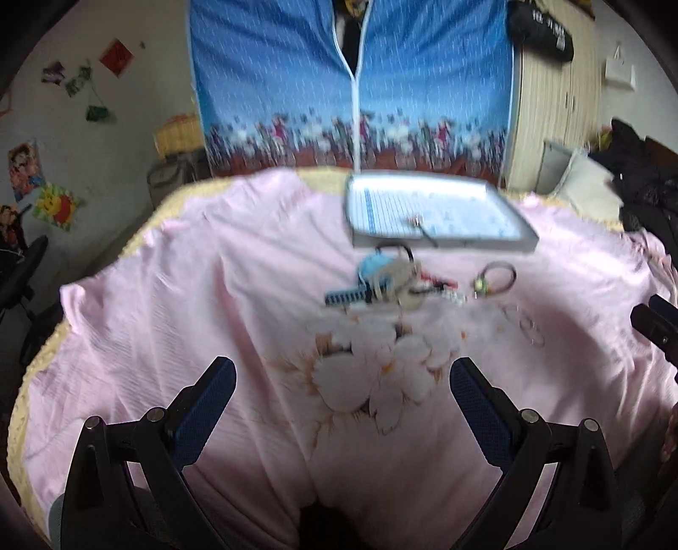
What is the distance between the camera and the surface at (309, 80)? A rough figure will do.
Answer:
Looks like 84 cm.
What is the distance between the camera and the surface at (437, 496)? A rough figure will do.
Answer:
Looks like 14 cm.
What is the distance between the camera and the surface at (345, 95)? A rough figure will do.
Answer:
Looks like 88 cm.
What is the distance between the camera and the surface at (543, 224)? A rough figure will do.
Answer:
Looks like 41 cm.
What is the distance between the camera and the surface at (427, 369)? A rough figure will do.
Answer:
Looks like 20 cm.
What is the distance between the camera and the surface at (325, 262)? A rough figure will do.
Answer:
Looks like 35 cm.
